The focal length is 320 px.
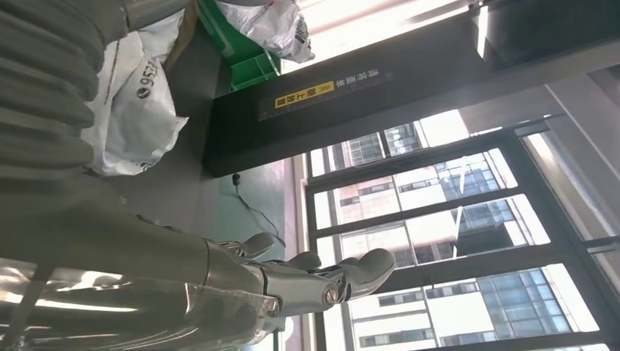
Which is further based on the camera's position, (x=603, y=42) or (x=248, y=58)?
(x=248, y=58)

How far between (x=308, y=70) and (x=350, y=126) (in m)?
0.133

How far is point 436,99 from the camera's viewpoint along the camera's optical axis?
1.273ft

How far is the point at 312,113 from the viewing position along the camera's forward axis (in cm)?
43.8

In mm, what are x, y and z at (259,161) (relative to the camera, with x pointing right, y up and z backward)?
(-70, 26, -451)

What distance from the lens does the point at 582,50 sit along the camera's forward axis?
0.353 m

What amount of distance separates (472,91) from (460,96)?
0.014 metres

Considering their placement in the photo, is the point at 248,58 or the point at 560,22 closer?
the point at 560,22

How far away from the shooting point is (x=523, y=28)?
1.279 feet

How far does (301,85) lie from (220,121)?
0.459 feet

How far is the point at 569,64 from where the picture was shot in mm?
366

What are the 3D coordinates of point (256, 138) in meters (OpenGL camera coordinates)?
(-0.075, 0.059, -0.450)

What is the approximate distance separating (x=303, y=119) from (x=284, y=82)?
93mm

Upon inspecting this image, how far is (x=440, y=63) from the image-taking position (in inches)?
15.97

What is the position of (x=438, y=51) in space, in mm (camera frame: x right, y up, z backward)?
(173, 171, -417)

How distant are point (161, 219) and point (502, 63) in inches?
17.41

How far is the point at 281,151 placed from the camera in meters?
0.441

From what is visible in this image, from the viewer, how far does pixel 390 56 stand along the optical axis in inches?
17.36

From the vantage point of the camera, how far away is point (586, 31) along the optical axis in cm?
35.9

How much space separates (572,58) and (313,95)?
313mm
